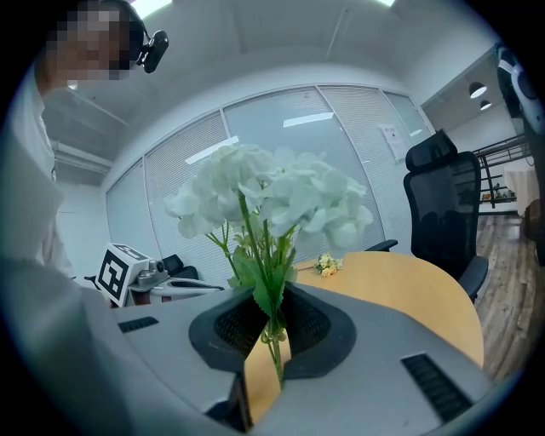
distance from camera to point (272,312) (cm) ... 9.3
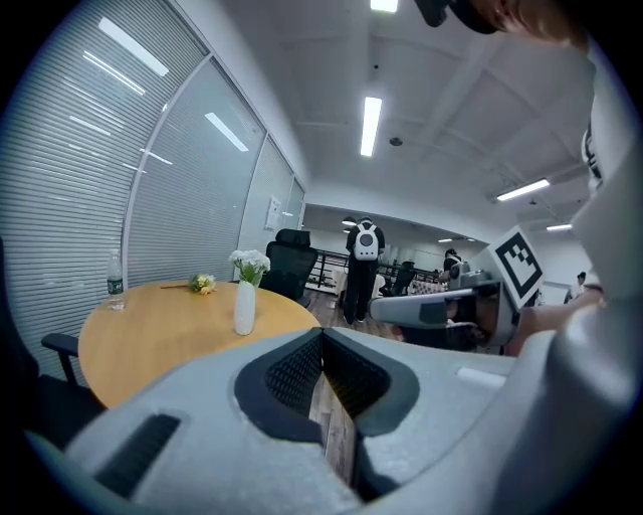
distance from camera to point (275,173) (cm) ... 198.9
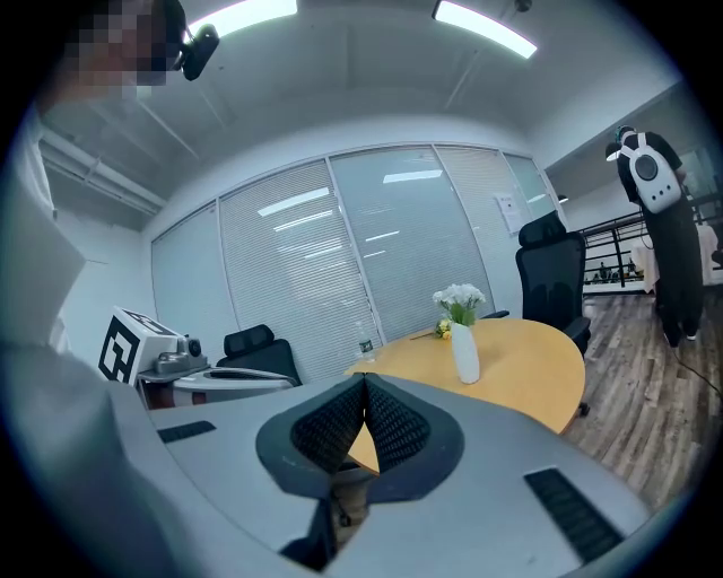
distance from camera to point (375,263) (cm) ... 129.6
